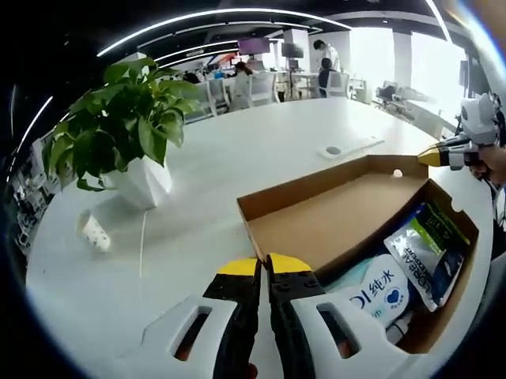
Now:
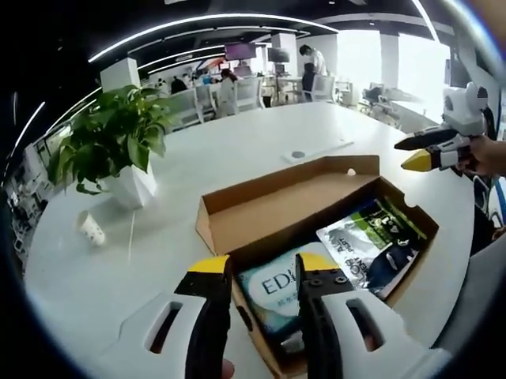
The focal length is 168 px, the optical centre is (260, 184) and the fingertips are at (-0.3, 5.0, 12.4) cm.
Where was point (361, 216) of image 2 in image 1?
[418, 222]
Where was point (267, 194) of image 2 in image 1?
[315, 196]
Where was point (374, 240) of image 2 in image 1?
[432, 247]
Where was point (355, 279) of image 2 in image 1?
[421, 290]
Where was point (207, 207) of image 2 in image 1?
[244, 211]
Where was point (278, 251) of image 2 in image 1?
[345, 265]
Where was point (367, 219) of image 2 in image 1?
[424, 226]
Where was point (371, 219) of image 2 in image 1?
[427, 225]
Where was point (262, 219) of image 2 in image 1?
[316, 224]
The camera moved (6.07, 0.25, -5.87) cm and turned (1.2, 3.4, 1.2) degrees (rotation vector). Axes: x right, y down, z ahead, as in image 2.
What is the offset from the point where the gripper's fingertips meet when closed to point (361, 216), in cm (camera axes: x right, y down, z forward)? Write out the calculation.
Same point in image 1: (418, 222)
Lens distortion: too large to triangulate
Estimated depth: about 22.3 cm
Right of the camera: about 15.7 cm
Down from the camera: about 5.1 cm
From the fingertips = (right, down, depth) - fingertips = (15.7, 5.1, 22.3) - (-0.3, 5.0, 12.4) = (16.0, 0.1, 9.9) cm
If I closed now, would that point be between the fingertips? no
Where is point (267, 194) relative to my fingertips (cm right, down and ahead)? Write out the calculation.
Same point in image 1: (315, 196)
Lens distortion: small
Without the rotation = (315, 196) rotated by (-1.2, -3.4, -1.2) degrees = (305, 198)
Parallax in x = 305 - 267 = 38 px
Pixels from centre = 305 - 260 = 45 px
Depth = (focal length * move right - pixels from centre * move ahead) / parallax = (168 * 6.07 - 45 * (-5.87)) / 38 = (1019.76 - (-264.15)) / 38 = 1283.91 / 38 = 33.8 cm
Right of the camera = (x - centre x) * depth / focal length = (267 - 260) * 33.8 / 168 = 1.4 cm
Down from the camera = (y - centre y) * depth / focal length = (194 - 184) * 33.8 / 168 = 2.0 cm
From the fingertips = (right, down, depth) - fingertips = (1.4, 2.0, 33.8) - (-0.3, 5.0, 12.4) = (1.7, -3.0, 21.4) cm
If I closed now, would that point be between the fingertips? no
